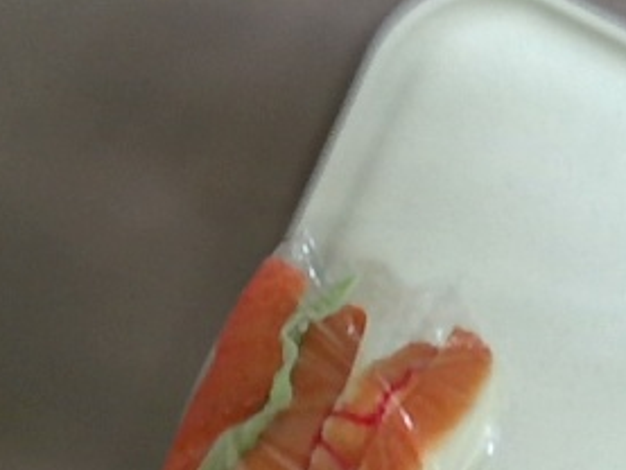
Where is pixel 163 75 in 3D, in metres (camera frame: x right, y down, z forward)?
(-0.042, -0.045, 0.259)

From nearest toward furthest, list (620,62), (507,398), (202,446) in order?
(202,446)
(620,62)
(507,398)

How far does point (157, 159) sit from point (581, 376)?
140 millimetres

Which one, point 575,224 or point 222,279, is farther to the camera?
point 222,279

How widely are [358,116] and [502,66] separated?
4.2 cm

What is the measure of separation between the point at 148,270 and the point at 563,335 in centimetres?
12.6

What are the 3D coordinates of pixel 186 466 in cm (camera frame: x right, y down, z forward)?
(-2.2, 4.0, 15.1)

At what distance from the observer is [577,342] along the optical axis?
0.248 meters

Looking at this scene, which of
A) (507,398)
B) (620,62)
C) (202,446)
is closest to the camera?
(202,446)

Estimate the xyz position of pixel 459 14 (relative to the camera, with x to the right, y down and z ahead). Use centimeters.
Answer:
(4.0, -5.9, 23.8)

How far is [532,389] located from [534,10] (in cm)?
10.7

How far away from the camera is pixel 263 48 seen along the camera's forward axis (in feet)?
0.826

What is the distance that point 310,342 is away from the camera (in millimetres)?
172

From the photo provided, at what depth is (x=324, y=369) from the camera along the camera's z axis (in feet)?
0.539

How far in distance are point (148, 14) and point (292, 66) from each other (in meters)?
0.043

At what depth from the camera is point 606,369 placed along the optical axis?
0.248 metres

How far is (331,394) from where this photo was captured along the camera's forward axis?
0.521 ft

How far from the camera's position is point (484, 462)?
0.852 feet

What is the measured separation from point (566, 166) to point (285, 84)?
0.267ft

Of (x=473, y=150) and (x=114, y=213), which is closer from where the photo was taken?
(x=473, y=150)

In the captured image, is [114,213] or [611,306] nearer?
[611,306]

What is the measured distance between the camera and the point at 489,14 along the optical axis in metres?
0.237

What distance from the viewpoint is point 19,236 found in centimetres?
27.8
